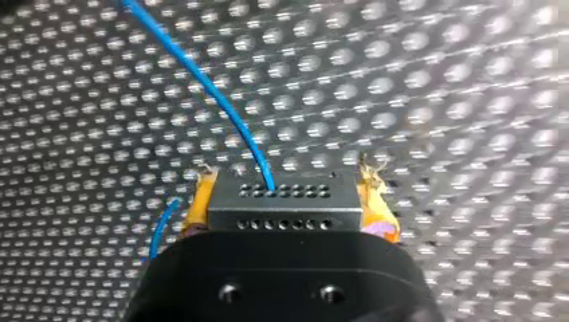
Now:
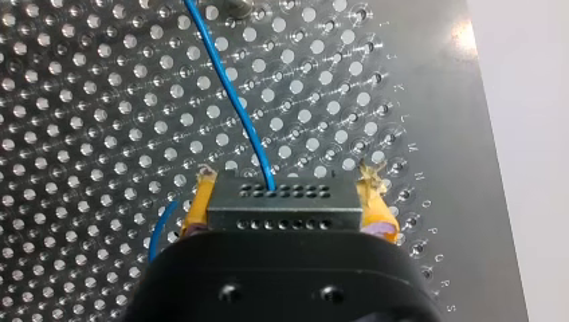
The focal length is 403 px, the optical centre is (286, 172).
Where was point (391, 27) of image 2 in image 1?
out of view
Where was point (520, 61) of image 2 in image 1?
out of view
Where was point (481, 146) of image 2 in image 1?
out of view
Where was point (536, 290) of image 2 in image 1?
out of view
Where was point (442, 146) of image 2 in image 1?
out of view
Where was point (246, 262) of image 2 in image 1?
on the gripper
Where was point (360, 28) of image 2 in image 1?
out of view
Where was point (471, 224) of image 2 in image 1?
out of view
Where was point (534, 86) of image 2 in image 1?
out of view
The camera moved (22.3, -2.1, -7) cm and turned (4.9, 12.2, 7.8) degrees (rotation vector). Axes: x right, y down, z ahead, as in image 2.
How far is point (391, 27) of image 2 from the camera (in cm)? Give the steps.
In image 1: out of view, so can't triangulate
Depth by eye ≈ 27.7 cm
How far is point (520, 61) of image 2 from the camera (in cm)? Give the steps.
In image 1: out of view, so can't triangulate
Depth by eye ≈ 28.3 cm
